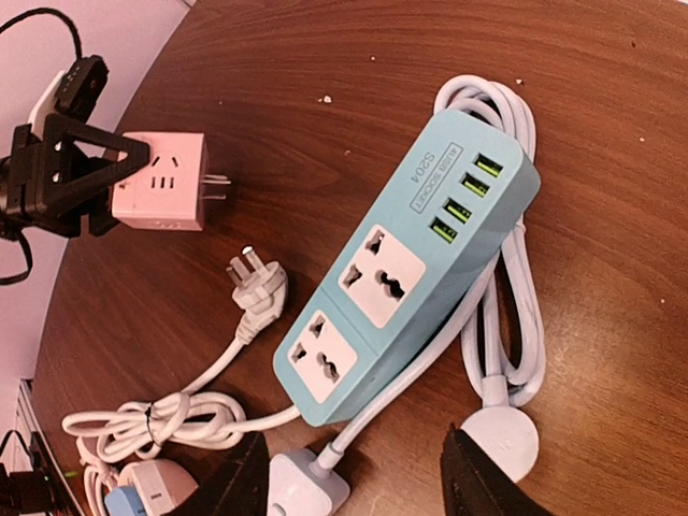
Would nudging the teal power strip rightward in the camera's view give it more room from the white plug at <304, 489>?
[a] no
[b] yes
b
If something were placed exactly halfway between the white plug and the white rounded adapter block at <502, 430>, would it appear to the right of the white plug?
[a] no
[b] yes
b
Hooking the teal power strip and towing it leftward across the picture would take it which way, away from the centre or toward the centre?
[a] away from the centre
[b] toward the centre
b
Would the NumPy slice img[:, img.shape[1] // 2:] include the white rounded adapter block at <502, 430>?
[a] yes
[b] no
a
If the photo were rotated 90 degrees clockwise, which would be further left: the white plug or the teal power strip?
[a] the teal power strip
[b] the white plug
b
